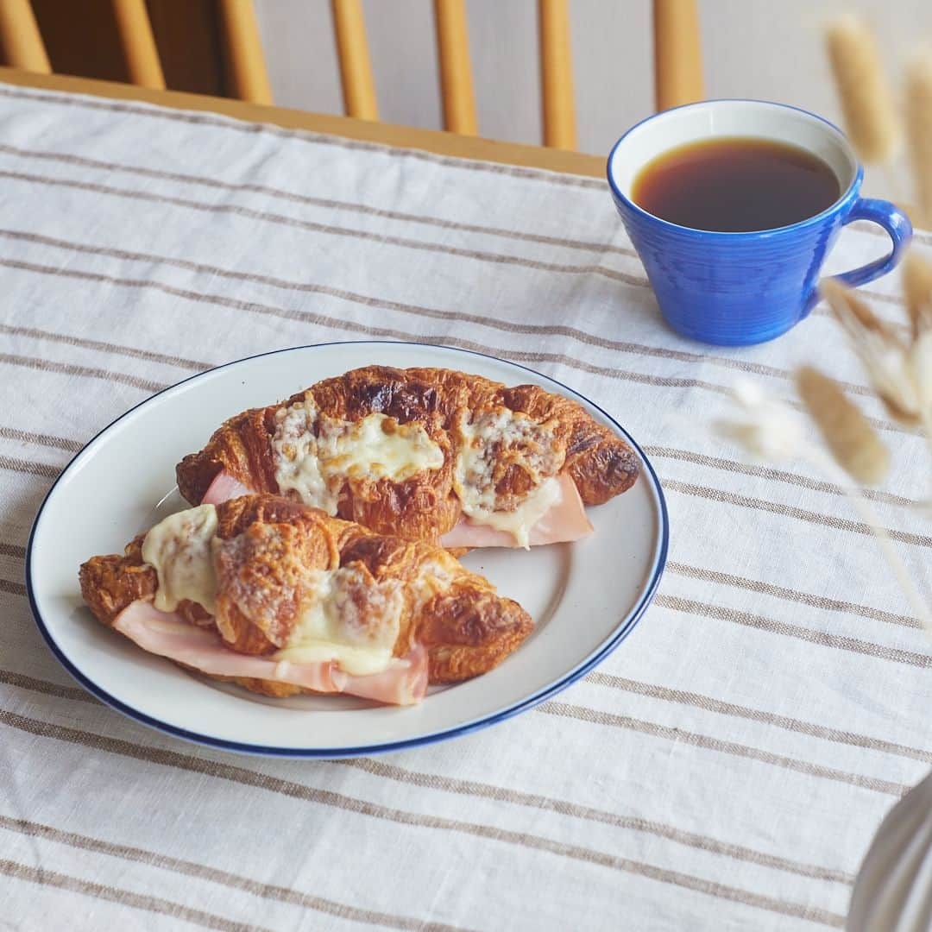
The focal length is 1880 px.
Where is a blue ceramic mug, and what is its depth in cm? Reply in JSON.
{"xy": [753, 260], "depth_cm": 75.7}
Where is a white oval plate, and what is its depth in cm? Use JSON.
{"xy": [324, 728], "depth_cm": 62.5}
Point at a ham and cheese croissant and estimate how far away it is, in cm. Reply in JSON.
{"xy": [423, 458], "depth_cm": 68.7}
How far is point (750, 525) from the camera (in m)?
0.729
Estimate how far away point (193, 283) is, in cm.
87.8
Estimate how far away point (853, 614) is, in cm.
69.1
